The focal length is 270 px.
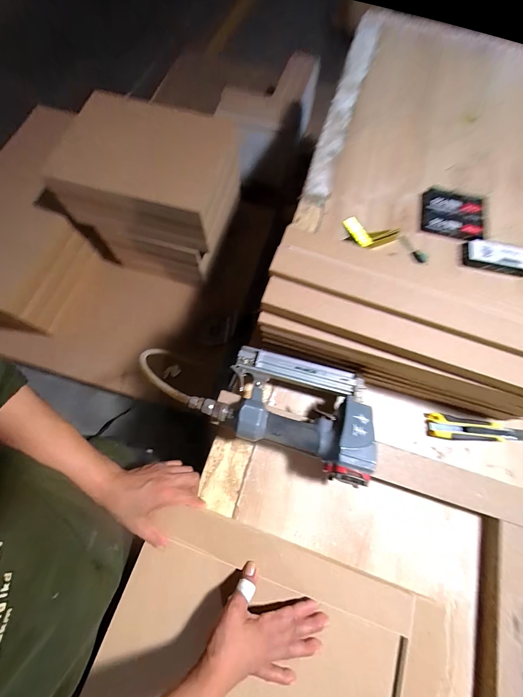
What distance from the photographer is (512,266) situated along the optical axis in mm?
567

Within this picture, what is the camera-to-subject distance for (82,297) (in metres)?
1.480

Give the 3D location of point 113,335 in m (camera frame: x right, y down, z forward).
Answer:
(-0.854, -0.075, 1.586)

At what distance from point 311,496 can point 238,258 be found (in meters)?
1.250

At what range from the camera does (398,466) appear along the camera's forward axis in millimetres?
421

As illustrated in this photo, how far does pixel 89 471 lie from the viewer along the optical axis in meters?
0.356

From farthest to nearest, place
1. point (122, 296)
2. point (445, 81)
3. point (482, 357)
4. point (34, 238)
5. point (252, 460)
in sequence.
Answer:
point (122, 296)
point (34, 238)
point (445, 81)
point (252, 460)
point (482, 357)

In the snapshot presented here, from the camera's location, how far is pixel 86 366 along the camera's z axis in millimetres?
1622

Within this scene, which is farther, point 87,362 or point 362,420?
point 87,362

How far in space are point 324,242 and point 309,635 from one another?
23.46 inches

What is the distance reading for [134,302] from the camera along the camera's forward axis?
148.2 cm

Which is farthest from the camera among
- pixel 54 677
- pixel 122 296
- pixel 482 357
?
pixel 122 296

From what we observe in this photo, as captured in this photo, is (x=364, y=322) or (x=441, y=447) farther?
(x=441, y=447)

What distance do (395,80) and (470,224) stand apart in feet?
1.495

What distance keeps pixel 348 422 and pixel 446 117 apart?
843 millimetres

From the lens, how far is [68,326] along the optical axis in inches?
60.99

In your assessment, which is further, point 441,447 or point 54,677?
point 441,447

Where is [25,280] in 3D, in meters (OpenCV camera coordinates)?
(-1.205, -0.347, 1.404)

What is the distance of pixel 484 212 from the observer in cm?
60.1

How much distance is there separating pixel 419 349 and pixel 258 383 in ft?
0.751

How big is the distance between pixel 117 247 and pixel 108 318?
0.545 m

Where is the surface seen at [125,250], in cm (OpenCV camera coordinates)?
(-56.6, -40.7, 114.5)

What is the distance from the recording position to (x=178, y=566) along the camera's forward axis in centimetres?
38.5
